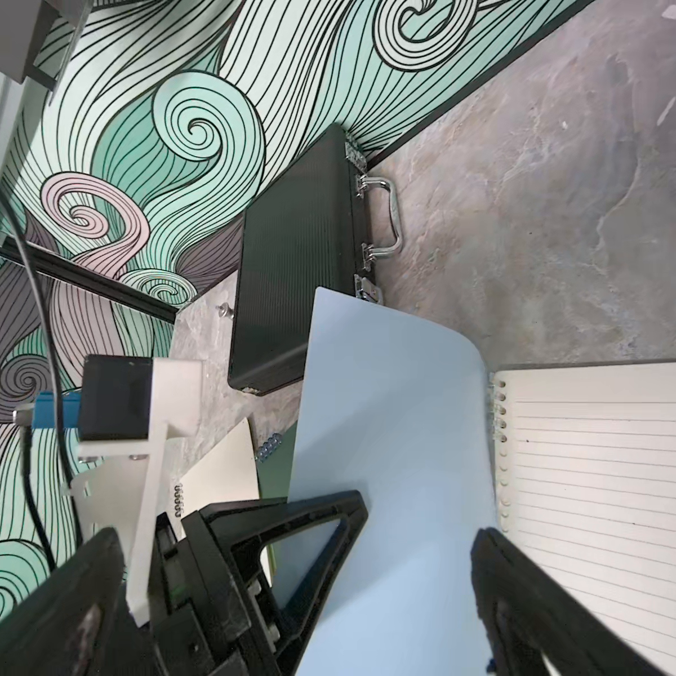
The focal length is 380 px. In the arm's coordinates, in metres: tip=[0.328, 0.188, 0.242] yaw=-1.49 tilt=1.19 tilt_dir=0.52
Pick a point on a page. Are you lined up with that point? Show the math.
Page: at (646, 497)
Where the gripper would land if it went straight down: (572, 570)
Gap right in the image ~ 0.049 m
Gap up in the image ~ 0.033 m
Image right, in the arm's axes = (cos(yaw), sin(yaw)) = (cos(-1.49), sin(-1.49)) = (0.081, -0.997)
Image up, in the arm's axes = (-sin(yaw), cos(yaw)) = (0.997, 0.081)
Move = gap right * image right + gap up * image up = 0.049 * (0.081, -0.997) + 0.033 * (0.997, 0.081) = (0.037, -0.046) m
Goal = tip + move = (0.328, 0.188) + (0.037, -0.046) = (0.365, 0.142) m
Distance to move = sqrt(0.037**2 + (-0.046)**2) = 0.059 m
Lined up (within 0.02 m)? 0.059 >= 0.02, so no
